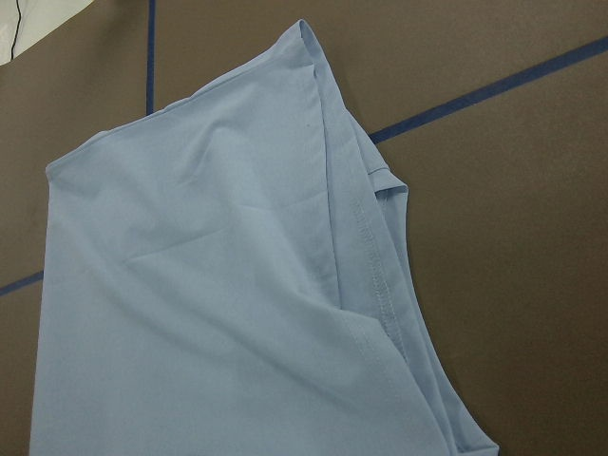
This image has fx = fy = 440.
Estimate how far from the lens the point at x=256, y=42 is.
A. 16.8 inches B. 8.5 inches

A. 16.8 inches

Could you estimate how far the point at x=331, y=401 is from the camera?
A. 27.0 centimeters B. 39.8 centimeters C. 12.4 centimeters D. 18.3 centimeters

A. 27.0 centimeters

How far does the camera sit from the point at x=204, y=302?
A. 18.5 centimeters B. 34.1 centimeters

B. 34.1 centimeters

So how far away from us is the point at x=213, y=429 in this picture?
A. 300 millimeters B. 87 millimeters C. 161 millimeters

A. 300 millimeters

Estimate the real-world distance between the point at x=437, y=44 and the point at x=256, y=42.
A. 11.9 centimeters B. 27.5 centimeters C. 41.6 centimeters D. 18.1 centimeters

D. 18.1 centimeters

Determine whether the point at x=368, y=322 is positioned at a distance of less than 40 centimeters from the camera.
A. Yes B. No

A. Yes

